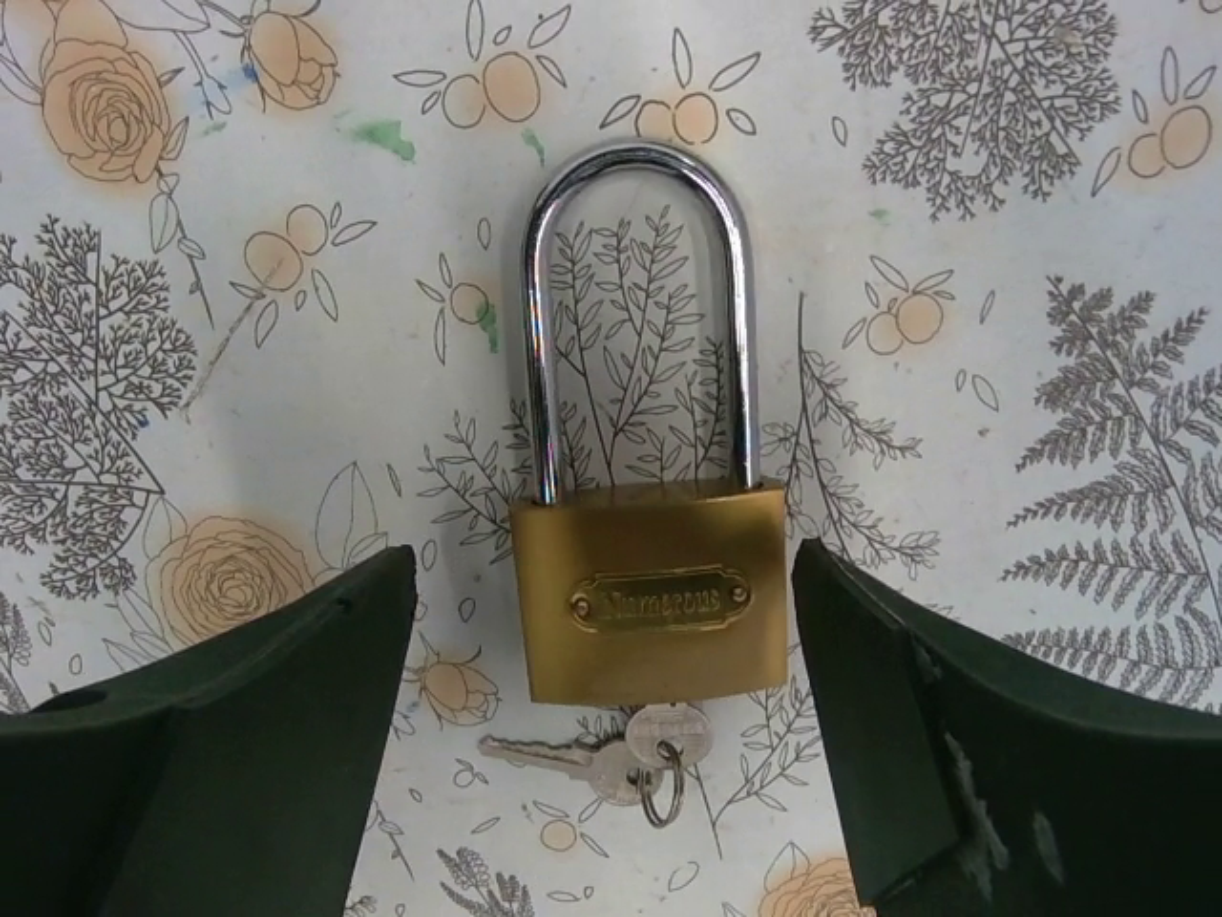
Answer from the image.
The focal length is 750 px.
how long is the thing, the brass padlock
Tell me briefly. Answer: Roughly 4.5 inches at its longest.
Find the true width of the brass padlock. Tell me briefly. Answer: Somewhere near 1.9 inches.
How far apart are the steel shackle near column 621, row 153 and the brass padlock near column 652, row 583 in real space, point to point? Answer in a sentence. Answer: It comes to 3.4 inches.
